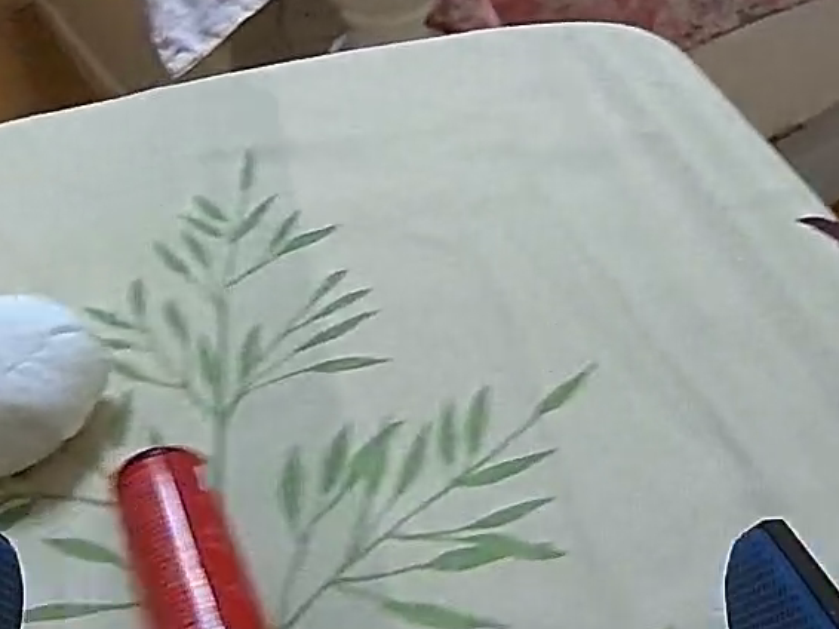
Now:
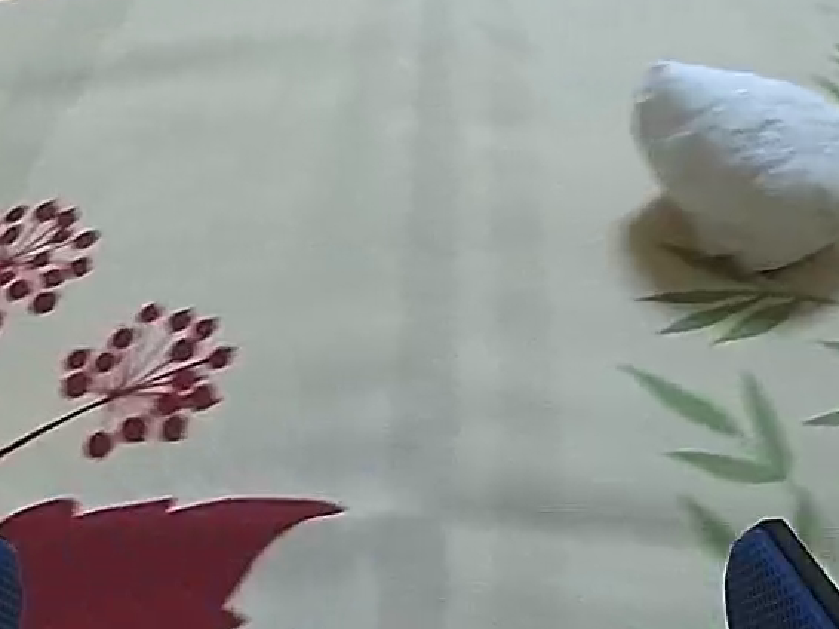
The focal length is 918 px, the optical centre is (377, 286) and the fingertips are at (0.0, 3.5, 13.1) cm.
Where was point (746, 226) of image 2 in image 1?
out of view
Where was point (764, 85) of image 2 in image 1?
out of view
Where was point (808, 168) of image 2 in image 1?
out of view
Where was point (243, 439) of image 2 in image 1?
out of view
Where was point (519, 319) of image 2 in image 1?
out of view
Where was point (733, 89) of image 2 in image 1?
out of view
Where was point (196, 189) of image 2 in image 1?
out of view
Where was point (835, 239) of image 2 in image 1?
[66, 438]
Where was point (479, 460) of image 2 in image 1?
out of view
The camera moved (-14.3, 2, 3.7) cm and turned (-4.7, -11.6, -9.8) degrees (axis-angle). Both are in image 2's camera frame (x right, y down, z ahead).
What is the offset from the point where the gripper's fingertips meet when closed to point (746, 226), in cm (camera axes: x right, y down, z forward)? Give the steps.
Same point in image 1: out of view, so can't triangulate
Depth by eye ≈ 18.9 cm
Right of the camera ≈ 8.1 cm
Down from the camera ≈ -1.3 cm
From the fingertips = (right, down, depth) - fingertips = (8.1, -1.3, 18.9) - (0.0, 3.5, 13.1) = (8.1, -4.8, 5.8) cm
Is that point where the fingertips would close? no
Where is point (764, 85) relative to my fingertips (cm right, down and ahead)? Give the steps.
Same point in image 1: out of view, so can't triangulate
Depth by eye ≈ 19.1 cm
Right of the camera ≈ 8.7 cm
Down from the camera ≈ -4.5 cm
From the fingertips = (right, down, depth) - fingertips = (8.7, -4.5, 19.1) - (0.0, 3.5, 13.1) = (8.7, -8.0, 6.0) cm
Is that point where the fingertips would close? no
